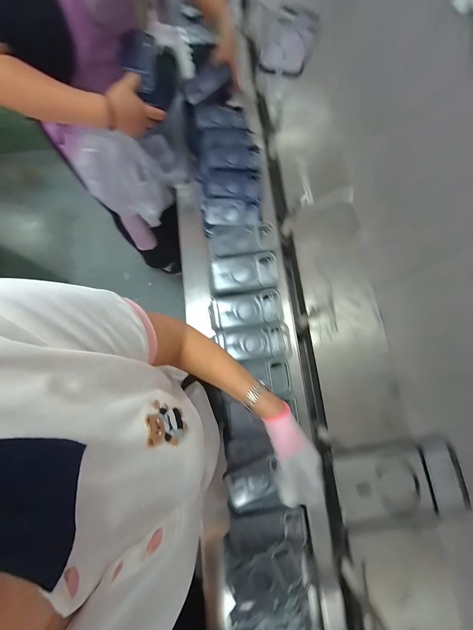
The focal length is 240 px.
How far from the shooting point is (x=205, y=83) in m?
0.741

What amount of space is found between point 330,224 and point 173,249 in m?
0.935

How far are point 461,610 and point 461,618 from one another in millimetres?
15

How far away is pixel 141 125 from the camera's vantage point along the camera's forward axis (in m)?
0.613

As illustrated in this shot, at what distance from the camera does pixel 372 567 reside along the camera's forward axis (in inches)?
20.48

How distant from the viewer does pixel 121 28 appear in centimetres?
56.0

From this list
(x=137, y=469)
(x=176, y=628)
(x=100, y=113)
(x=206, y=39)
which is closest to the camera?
(x=137, y=469)

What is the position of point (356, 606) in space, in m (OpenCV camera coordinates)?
(0.281, 0.685, 0.562)

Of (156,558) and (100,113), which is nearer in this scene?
(156,558)

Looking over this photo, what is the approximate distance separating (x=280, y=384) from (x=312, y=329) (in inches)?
8.94

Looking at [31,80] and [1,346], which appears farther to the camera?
[31,80]

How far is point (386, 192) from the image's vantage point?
623 millimetres

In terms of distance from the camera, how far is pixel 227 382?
1.225 ft

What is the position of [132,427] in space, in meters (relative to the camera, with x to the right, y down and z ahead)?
(-0.087, 0.095, 0.202)

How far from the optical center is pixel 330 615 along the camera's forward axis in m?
0.573

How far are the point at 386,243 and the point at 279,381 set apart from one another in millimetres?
498

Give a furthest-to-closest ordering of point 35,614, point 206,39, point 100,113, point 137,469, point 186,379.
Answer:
point 206,39
point 100,113
point 186,379
point 137,469
point 35,614

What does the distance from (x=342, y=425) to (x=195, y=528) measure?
1.617 ft

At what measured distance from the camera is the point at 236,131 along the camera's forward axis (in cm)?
70.3

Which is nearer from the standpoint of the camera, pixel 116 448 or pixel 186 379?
pixel 116 448

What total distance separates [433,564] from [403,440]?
15.96 inches

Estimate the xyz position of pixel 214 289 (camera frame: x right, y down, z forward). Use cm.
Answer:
(-5.0, -5.8, 55.6)

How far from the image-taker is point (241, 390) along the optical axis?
369 millimetres
